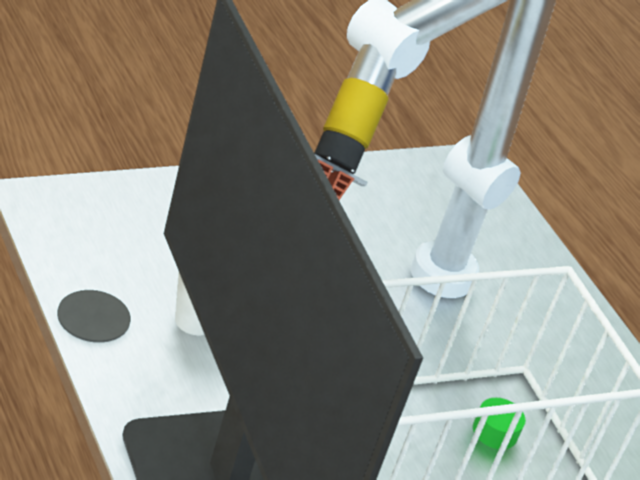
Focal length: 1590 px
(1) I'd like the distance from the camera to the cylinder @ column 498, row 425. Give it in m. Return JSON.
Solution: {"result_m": 2.01}
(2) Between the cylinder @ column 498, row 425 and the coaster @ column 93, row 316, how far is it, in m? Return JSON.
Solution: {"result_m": 0.53}
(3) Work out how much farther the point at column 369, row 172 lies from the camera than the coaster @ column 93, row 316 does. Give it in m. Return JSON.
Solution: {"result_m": 0.39}
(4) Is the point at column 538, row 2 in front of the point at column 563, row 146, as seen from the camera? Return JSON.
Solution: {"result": true}
